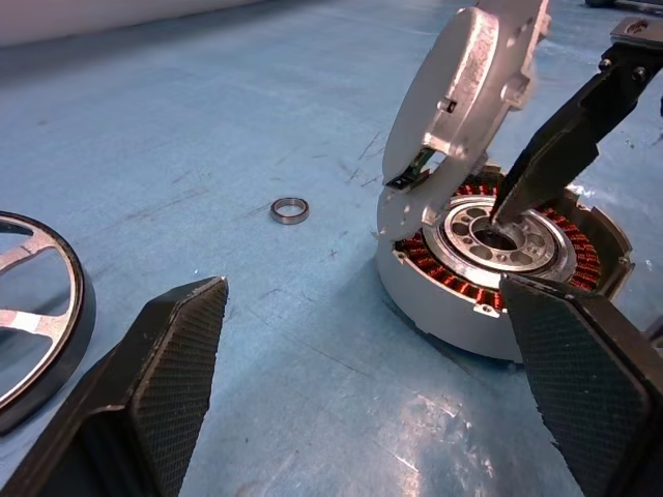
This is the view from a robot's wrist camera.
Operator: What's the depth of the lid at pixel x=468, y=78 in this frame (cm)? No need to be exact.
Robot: Around 11 cm.
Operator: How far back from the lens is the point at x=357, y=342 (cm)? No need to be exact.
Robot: Around 15 cm.
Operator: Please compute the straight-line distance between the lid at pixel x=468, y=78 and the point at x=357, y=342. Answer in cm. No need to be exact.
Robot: Around 10 cm.
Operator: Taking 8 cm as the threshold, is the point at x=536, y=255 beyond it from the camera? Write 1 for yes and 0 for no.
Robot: 1
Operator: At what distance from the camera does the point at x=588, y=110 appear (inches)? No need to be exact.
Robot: Around 6 in.
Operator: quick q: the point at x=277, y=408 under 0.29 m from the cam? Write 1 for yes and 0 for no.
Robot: 1
